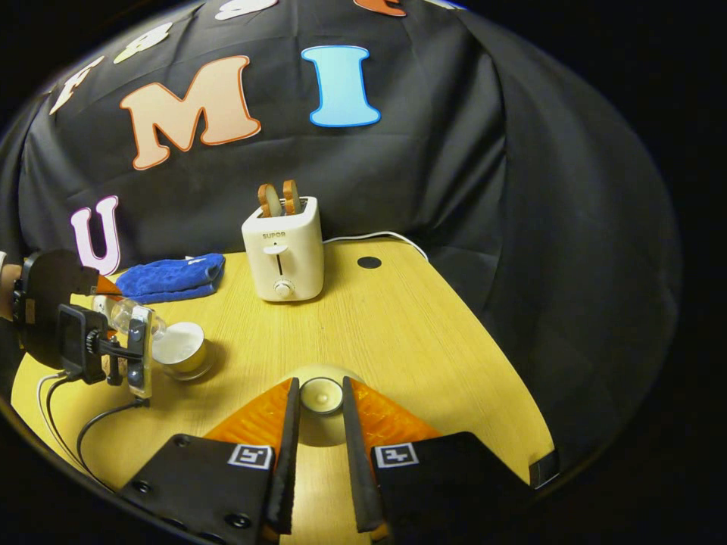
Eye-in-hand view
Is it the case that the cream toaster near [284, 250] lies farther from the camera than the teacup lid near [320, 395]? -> yes
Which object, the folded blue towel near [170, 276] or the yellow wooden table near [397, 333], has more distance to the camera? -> folded blue towel
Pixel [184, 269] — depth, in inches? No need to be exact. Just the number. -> 19
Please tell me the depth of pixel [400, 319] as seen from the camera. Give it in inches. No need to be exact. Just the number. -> 15
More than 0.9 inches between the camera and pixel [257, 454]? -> yes
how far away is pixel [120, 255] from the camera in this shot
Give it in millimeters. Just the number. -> 473
